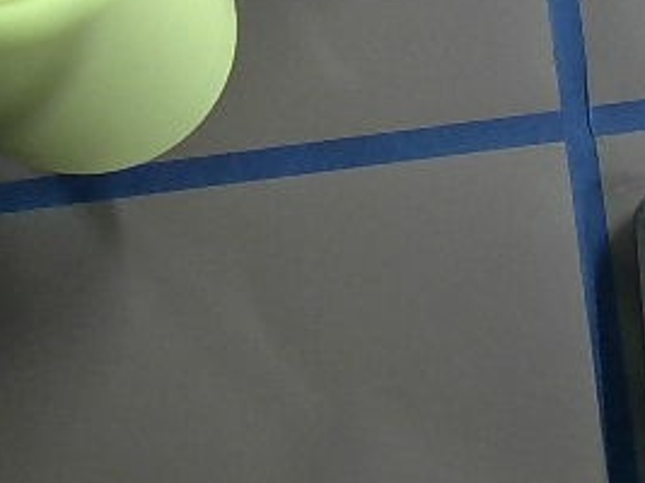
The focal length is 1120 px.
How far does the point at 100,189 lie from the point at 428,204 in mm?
104

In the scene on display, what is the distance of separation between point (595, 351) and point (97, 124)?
0.171 m

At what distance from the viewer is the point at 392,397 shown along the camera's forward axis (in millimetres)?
357

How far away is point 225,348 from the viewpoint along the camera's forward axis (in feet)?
1.198

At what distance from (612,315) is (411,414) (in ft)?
0.233

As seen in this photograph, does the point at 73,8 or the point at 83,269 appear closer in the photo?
the point at 73,8

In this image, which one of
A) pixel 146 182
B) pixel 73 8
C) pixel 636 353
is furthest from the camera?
pixel 146 182

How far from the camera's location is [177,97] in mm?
269

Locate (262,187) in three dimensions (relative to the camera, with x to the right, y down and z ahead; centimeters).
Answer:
(-1.9, -1.7, 36.5)

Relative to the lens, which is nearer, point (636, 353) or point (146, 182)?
point (636, 353)

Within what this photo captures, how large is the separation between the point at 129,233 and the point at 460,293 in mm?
107

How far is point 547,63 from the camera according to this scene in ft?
1.154

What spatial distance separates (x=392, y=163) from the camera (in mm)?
359

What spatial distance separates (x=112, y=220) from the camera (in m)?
0.372

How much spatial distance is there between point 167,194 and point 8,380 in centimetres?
7.8

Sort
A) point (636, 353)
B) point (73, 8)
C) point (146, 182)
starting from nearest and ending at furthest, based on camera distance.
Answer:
point (73, 8) < point (636, 353) < point (146, 182)

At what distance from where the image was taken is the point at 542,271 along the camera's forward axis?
1.149 ft

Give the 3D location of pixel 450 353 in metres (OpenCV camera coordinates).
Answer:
(0.040, 0.036, 0.354)

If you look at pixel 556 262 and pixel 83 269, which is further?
pixel 83 269

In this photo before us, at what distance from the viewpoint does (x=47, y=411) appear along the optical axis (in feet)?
1.225

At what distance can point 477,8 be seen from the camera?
35.6cm

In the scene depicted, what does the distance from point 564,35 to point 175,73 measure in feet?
0.473

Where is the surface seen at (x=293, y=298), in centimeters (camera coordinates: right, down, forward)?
(-0.9, 1.8, 36.2)
